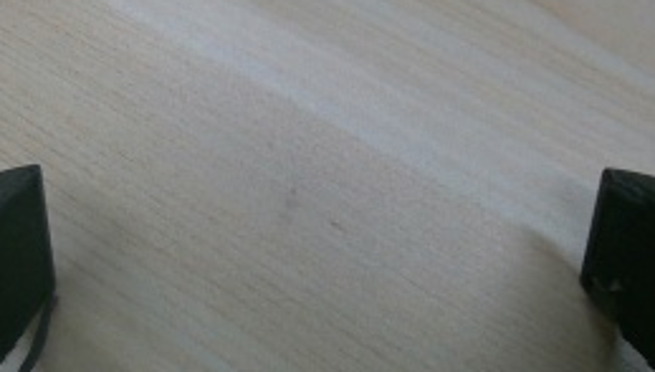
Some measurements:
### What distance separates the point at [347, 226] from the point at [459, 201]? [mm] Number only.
22

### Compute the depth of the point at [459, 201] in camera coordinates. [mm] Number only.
108

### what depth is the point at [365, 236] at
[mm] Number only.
103

